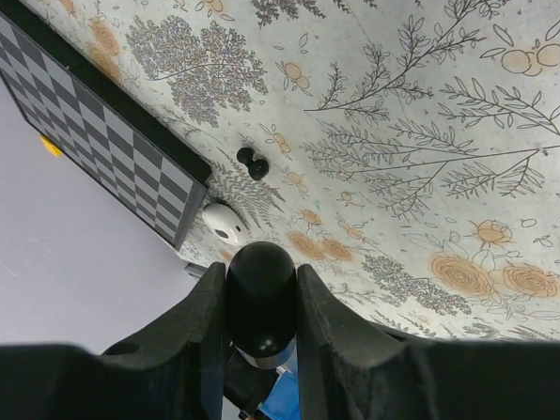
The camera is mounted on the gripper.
Q1. what depth is the surface at (451, 27) at
(Unit: centimetres) Answer in a sentence.
A1. That's 14.9 cm.

Q2. Camera distance of the surface at (213, 316), in centimetres? Tell me briefly.
A2. 9.3 cm, roughly.

Q3. I'd like the distance from the camera to the surface at (226, 310). (Unit: centimetres) Answer in a sentence.
A3. That's 12.8 cm.

Q4. I'm wondering how far the surface at (451, 27) is from the surface at (471, 207). (Unit: centimetres) Answer in a sentence.
A4. They're about 9.6 cm apart.

Q5. Identify whichever of the surface at (471, 207) and the surface at (365, 349) lies farther from the camera. Answer in a sentence.
A5. The surface at (471, 207) is the more distant one.

Q6. For this image, is the camera closer to the surface at (554, 154) or not, when compared with the surface at (302, 57)? Write 1 for yes and 0 for no.
A6. 1

